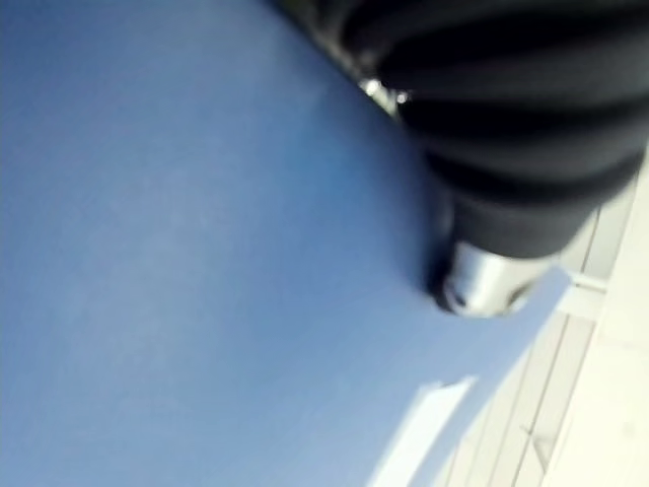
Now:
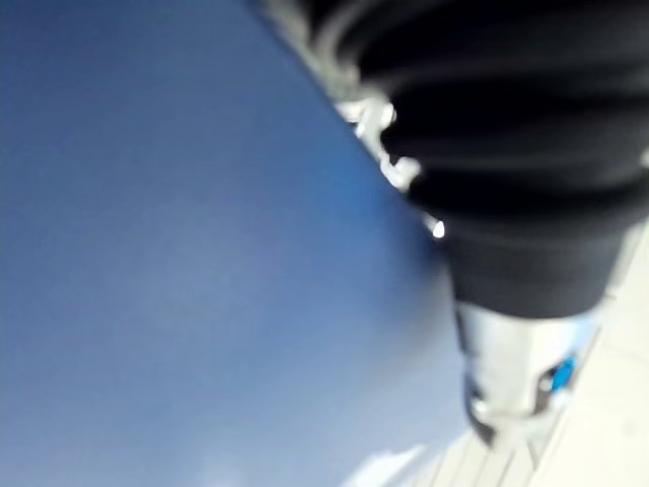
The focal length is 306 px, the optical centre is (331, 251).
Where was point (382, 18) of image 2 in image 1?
on the gripper
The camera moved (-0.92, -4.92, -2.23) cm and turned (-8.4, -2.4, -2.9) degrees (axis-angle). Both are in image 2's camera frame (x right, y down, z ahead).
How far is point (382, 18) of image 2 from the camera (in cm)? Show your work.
Same point in image 1: it moves with the camera, so can't triangulate
Estimated depth: about 4.8 cm
